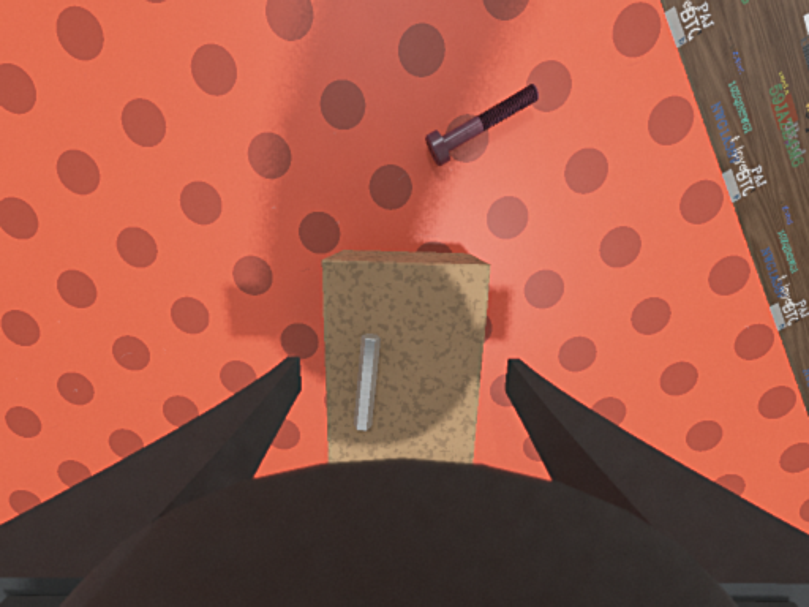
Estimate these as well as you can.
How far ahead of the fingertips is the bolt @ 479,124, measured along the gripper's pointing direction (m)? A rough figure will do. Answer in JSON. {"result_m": 0.04}
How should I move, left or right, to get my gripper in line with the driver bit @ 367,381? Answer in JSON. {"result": "left"}
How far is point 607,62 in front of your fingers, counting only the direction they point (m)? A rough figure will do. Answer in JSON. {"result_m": 0.06}
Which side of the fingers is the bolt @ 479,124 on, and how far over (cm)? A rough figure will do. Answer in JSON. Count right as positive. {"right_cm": 3}
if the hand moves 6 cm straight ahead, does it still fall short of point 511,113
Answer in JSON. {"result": false}
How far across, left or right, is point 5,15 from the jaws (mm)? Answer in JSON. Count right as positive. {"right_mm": -181}
